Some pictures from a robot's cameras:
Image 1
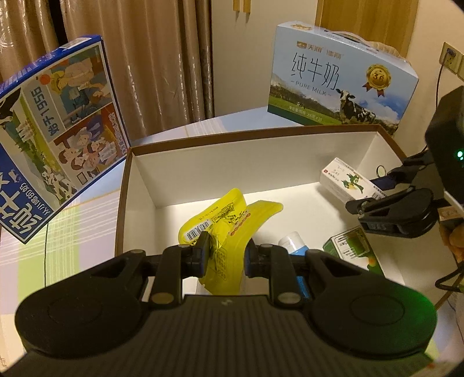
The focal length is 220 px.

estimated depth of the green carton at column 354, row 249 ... 22.9 centimetres
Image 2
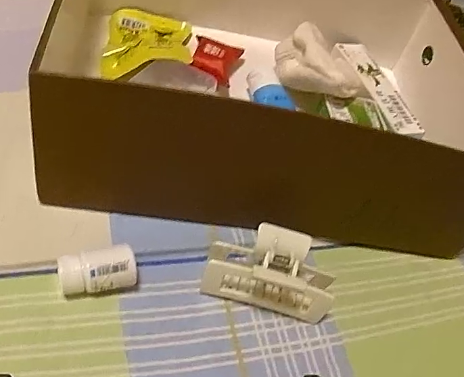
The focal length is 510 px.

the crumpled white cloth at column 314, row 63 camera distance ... 41.8 centimetres
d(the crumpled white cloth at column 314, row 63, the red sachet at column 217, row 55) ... 8.7 centimetres
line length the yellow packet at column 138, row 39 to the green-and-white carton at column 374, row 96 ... 22.5 centimetres
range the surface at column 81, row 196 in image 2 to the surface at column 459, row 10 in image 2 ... 48.9 centimetres
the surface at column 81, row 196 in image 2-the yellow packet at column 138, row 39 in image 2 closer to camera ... the surface at column 81, row 196 in image 2
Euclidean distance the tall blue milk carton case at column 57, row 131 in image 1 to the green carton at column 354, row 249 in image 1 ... 42.6 centimetres
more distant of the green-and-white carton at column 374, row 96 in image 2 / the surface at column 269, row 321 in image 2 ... the green-and-white carton at column 374, row 96 in image 2
